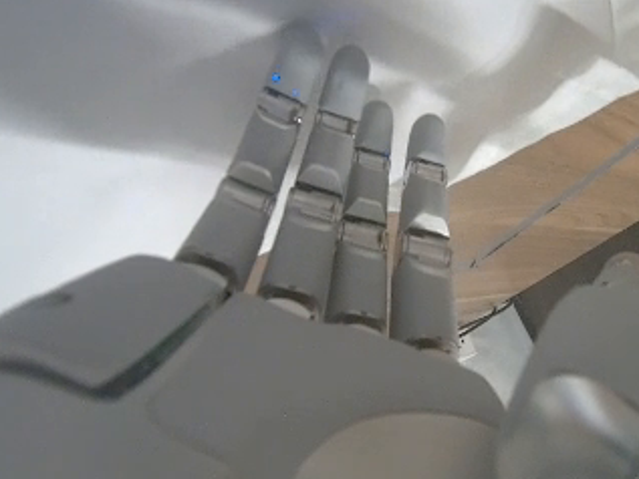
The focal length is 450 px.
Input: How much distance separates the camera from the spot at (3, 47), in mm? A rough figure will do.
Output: 132 millimeters
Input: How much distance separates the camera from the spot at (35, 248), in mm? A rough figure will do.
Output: 203 millimeters
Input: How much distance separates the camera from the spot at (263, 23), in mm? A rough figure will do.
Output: 139 millimeters
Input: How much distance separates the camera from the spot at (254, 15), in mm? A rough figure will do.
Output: 137 millimeters
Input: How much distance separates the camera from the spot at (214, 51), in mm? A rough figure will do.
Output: 145 millimeters
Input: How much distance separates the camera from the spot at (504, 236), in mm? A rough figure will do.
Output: 389 millimeters
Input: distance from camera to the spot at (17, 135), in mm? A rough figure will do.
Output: 156 millimeters
